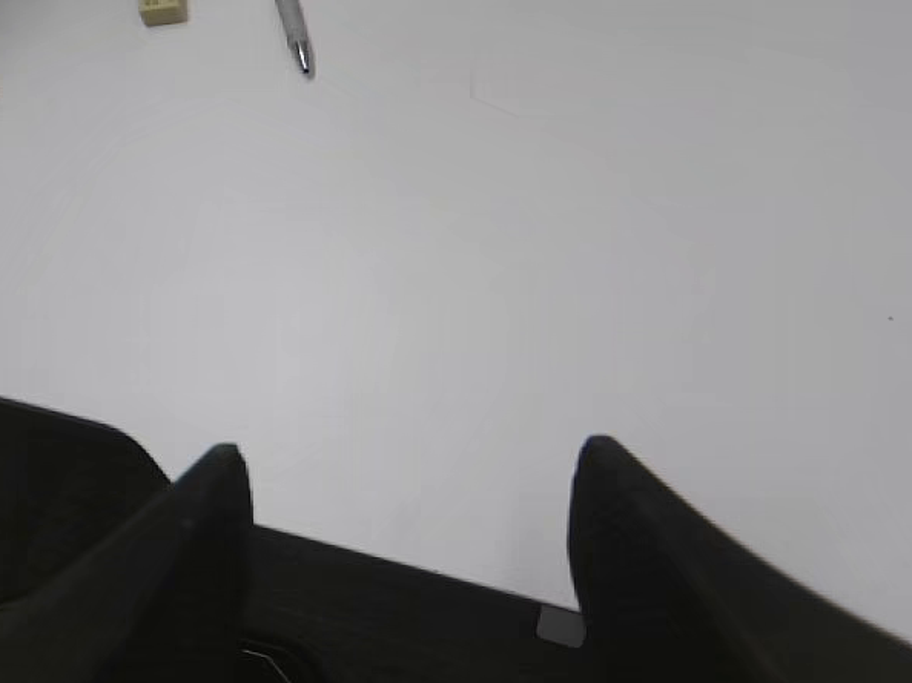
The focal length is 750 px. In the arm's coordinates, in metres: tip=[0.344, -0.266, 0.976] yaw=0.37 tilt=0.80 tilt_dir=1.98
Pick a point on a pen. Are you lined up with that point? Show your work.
Pen: pixel (306, 60)
Spot straight below the gripper: (430, 577)
Gap right in the picture ≈ -0.059 m
Gap up in the picture ≈ 0.252 m
Picture right, in the arm's axes = (cos(yaw), sin(yaw)) = (cos(0.37), sin(0.37)) = (0.932, 0.362)
Picture up, in the arm's axes = (-sin(yaw), cos(yaw)) = (-0.362, 0.932)
Move = gap right * picture right + gap up * picture up = -0.059 * (0.932, 0.362) + 0.252 * (-0.362, 0.932) = (-0.146, 0.214) m
New position = tip + move = (0.344, -0.266) + (-0.146, 0.214) = (0.198, -0.052) m
Distance to move = sqrt((-0.146)^2 + 0.214^2) = 0.259 m
Lined up (within 0.02 m)? 0.259 >= 0.02, so no
